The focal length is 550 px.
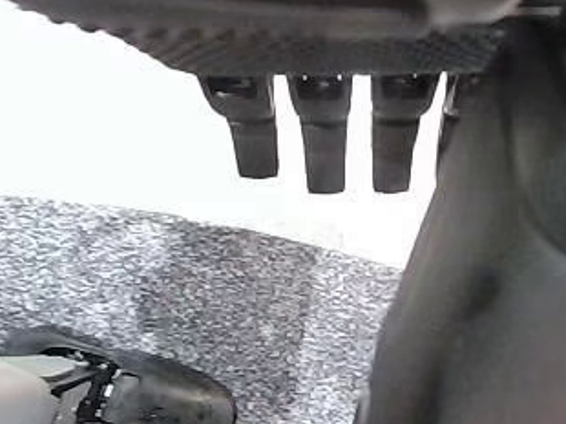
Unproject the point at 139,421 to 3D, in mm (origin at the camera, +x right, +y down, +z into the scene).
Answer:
(-108, 162, 450)

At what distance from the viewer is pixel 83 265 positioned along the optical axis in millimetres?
491

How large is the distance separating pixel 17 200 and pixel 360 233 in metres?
0.292

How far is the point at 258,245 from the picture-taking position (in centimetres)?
50.7

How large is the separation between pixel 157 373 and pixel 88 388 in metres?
0.052

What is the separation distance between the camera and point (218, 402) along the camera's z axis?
18.45 inches

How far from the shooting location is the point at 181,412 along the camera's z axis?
0.457 meters

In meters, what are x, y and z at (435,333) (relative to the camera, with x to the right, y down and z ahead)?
(0.017, 0.014, 0.060)

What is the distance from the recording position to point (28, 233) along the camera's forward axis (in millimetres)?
491

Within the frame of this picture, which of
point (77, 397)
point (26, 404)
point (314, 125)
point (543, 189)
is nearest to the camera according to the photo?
point (543, 189)

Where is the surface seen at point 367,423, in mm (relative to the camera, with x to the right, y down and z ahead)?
(12, 29, 75)

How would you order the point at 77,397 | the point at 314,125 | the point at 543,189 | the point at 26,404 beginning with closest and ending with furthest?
1. the point at 543,189
2. the point at 314,125
3. the point at 26,404
4. the point at 77,397

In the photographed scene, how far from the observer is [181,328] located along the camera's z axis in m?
0.490

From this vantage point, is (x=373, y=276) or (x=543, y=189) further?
(x=373, y=276)

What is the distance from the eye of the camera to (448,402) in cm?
6.0

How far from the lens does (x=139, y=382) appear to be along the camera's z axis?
0.451 metres

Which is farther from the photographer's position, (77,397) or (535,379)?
(77,397)

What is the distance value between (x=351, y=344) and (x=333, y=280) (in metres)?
0.061

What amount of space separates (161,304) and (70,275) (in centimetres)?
7.6

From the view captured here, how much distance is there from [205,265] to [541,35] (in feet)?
1.504

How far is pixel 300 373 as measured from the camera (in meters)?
0.492

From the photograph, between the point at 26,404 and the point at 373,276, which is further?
the point at 373,276

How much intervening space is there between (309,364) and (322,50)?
1.445ft
